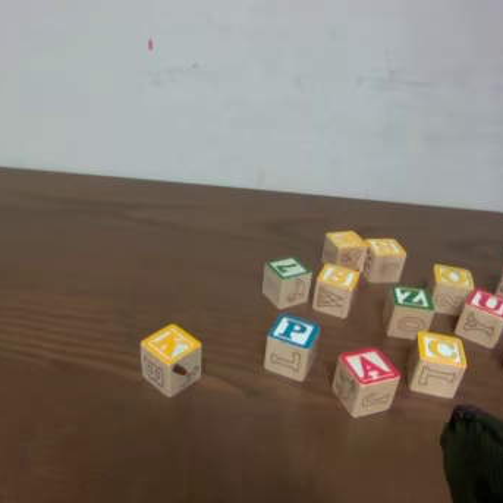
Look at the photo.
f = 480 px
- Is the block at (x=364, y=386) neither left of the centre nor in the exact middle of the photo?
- yes
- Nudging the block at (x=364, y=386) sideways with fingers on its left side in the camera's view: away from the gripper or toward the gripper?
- away from the gripper
